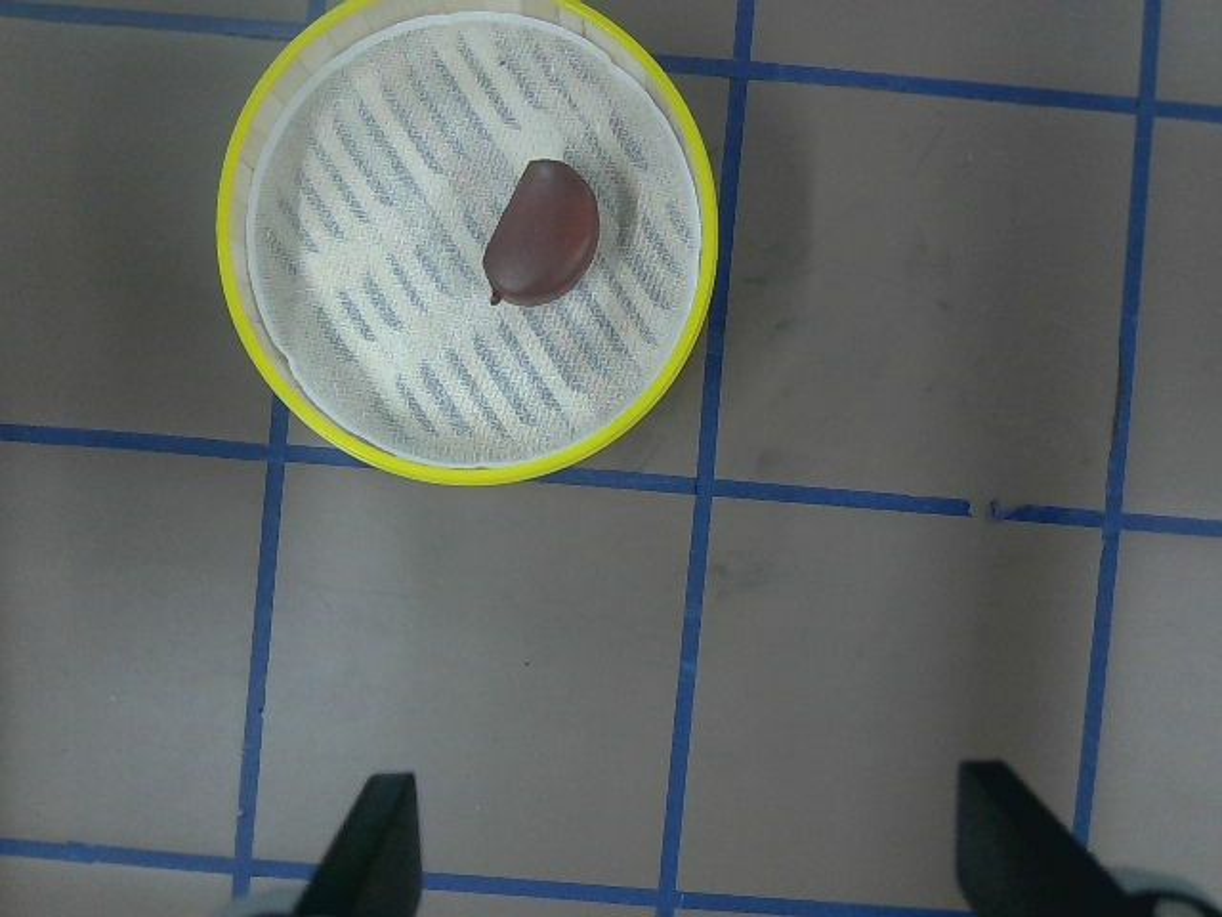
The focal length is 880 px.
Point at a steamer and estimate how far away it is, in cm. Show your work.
Pixel: (251, 287)
Endpoints: (218, 243), (716, 243)
Span in the image = 716 − 218 = 498 px
Physical span ≈ 21.9 cm
Distance from the camera = focal length × physical span ÷ span in the image = 880 × 21.9 ÷ 498 = 38.7 cm
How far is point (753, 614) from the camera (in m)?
0.510
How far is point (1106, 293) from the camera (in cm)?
50.9
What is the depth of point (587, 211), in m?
0.403
